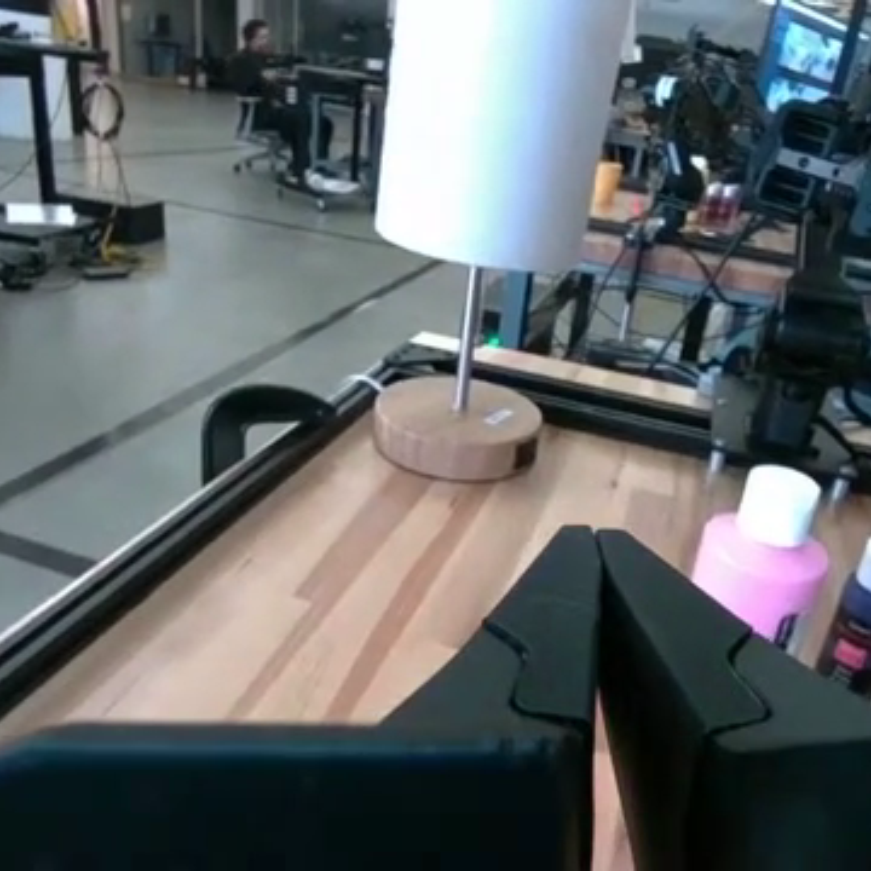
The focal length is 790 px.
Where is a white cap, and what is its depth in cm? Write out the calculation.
Location: (777, 504)
Opposite edges: (768, 545), (788, 468)
Size in the image = √((788 − 768)² + (545 − 468)²) = 80 px
True size ≈ 3.1 cm
Depth = focal length × true size / size in the image = 790 × 3.1 / 80 = 30.6 cm
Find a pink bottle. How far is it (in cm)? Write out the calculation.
Location: (763, 560)
Opposite edges: (706, 522), (826, 575)
Size in the image = √((826 − 706)² + (575 − 522)²) = 131 px
True size ≈ 4.9 cm
Depth = focal length × true size / size in the image = 790 × 4.9 / 131 = 29.5 cm
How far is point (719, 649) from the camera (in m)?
0.071
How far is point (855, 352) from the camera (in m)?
0.635
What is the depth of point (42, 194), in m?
3.963
